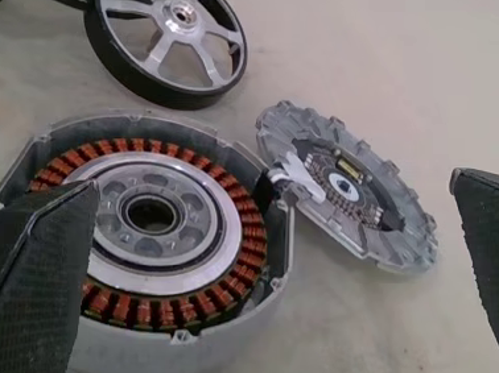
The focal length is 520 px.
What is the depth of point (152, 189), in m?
0.15
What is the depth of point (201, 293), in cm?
12.5
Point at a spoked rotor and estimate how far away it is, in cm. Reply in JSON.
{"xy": [170, 41], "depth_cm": 20.3}
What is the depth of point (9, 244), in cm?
6.7
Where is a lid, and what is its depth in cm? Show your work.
Position in the image: (349, 202)
Edges: (260, 114), (434, 263)
Span in the image = √((434 − 260)² + (263 − 114)²) = 229 px
Actual span ≈ 7.6 cm
Depth = focal length × actual span / span in the image = 520 × 7.6 / 229 = 17.3 cm
